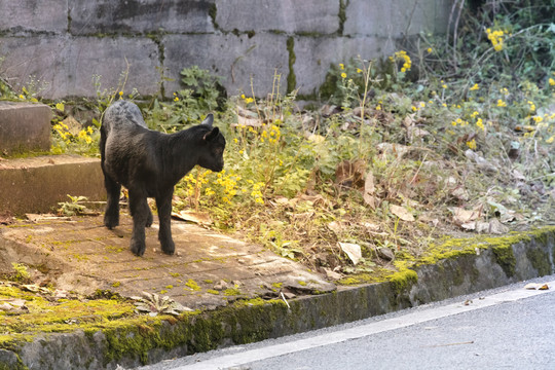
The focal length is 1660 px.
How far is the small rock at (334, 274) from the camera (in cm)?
1023.4
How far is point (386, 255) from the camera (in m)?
11.211
